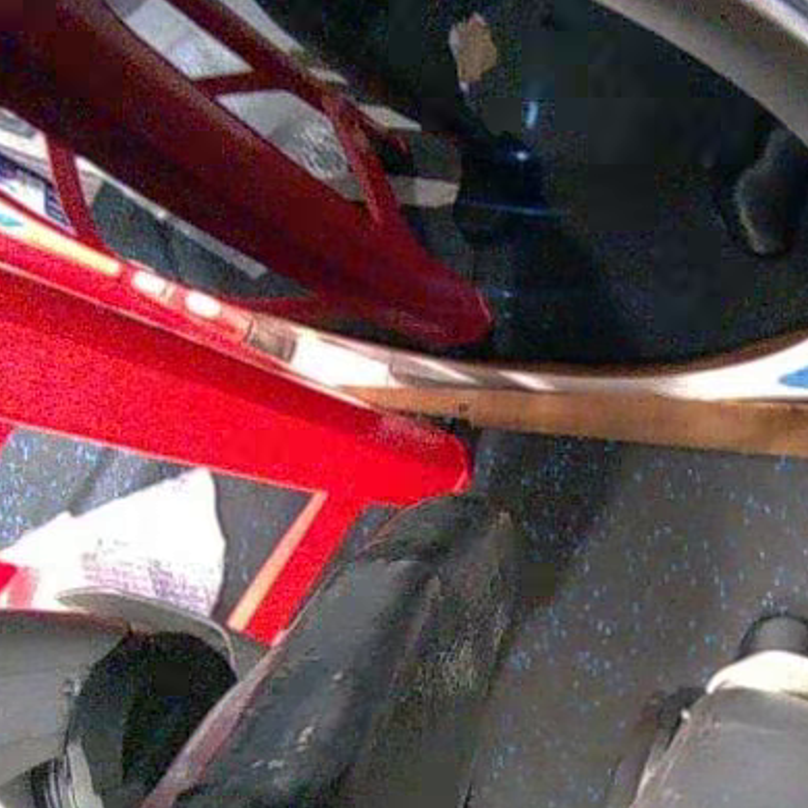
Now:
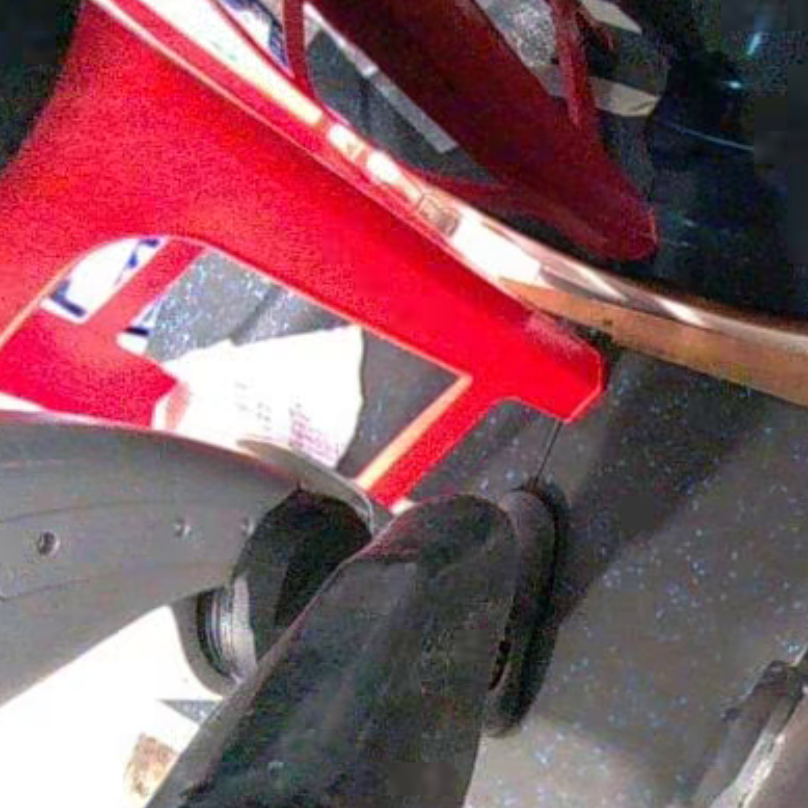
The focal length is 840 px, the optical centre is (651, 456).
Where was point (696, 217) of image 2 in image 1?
[522, 286]
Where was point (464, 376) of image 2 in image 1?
[318, 493]
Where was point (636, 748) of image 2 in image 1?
out of view
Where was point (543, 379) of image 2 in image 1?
[404, 476]
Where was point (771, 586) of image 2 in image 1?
[678, 628]
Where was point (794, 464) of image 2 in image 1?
[672, 503]
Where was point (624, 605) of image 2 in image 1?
[538, 684]
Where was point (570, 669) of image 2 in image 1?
[498, 764]
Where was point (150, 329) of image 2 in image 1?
out of view
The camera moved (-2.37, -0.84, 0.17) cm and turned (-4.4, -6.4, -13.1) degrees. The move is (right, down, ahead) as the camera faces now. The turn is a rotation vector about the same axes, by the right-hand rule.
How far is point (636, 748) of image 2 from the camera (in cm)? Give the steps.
In image 1: out of view, so can't triangulate
Estimated depth ≈ 61.8 cm
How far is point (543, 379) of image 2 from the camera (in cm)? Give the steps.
In image 1: (404, 476)
Lens distortion: small
With the camera's turn undone = (404, 476) rotated by (4.4, 6.4, 13.1) degrees = (511, 367)
Parallax in x = 511 − 543 = -32 px
Pixels from centre = 511 − 651 = -140 px
Depth = (focal length × move right − pixels from centre × move ahead) ÷ parallax = (840 × (-2.37) − (-140) × 0.17) ÷ (-32) = (-1990.8 − (-23.8)) ÷ (-32) = -1967 ÷ (-32) = 61.5 cm
